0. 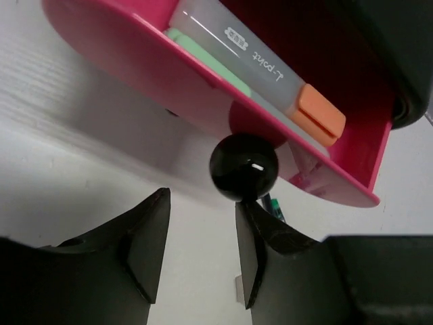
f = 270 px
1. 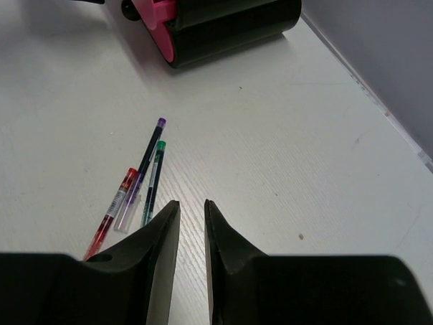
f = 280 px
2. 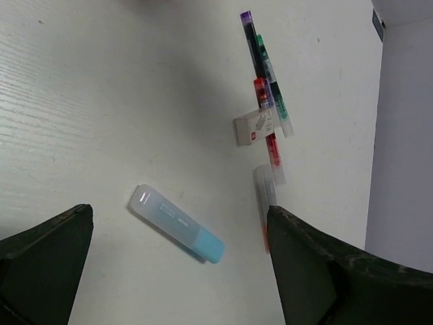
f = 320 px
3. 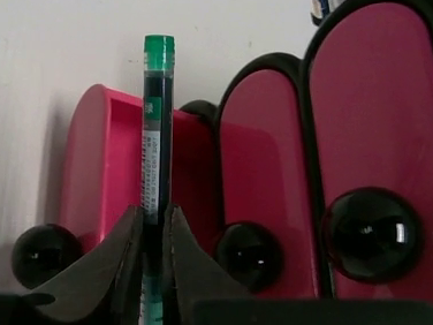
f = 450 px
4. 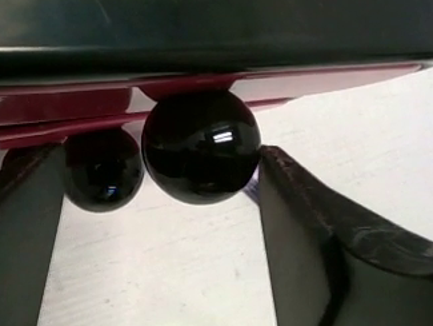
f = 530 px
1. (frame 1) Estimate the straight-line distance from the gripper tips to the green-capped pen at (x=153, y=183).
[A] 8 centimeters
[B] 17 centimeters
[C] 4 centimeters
[B] 17 centimeters
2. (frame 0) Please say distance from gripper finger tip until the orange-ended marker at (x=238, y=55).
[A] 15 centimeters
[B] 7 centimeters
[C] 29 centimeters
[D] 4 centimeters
[B] 7 centimeters
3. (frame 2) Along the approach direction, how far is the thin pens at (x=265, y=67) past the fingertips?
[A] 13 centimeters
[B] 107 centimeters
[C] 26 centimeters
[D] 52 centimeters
[C] 26 centimeters
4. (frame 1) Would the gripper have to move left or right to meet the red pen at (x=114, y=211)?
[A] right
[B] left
[B] left
